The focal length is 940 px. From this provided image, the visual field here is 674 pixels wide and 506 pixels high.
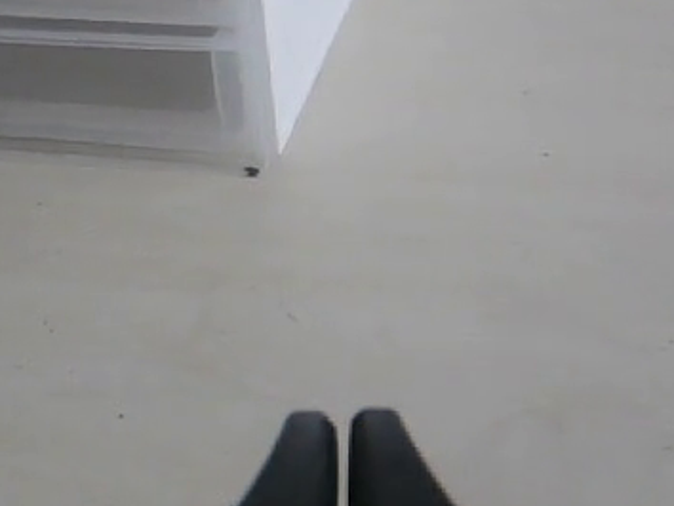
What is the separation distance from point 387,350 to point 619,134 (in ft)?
0.67

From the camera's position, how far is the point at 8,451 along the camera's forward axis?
0.35 metres

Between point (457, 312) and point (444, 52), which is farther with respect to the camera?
point (444, 52)

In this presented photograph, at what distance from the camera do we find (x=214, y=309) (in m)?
0.40

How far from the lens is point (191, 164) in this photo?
1.628 feet

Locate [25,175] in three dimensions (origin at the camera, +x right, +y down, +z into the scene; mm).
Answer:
(-163, -41, 495)

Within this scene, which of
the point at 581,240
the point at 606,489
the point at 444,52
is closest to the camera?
the point at 606,489

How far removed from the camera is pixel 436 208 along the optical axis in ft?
1.48

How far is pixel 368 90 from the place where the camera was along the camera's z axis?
0.55 m

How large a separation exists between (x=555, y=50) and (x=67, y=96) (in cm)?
29.2

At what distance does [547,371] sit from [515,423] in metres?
0.03

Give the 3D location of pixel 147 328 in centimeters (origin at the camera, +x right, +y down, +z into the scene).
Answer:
(-7.9, 3.1, 39.6)

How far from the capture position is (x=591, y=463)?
32.6 centimetres

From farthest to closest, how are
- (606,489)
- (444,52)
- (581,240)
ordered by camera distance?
(444,52)
(581,240)
(606,489)

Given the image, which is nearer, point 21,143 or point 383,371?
point 383,371

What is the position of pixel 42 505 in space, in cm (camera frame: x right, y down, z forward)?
(-10.1, 8.6, 32.8)

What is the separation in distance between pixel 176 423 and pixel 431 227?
0.15 m

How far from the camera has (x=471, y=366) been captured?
1.200 feet

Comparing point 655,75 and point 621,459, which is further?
point 655,75

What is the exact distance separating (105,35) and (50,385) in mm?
182

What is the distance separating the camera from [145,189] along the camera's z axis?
47.9cm

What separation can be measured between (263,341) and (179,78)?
0.529ft

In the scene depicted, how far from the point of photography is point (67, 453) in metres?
0.34
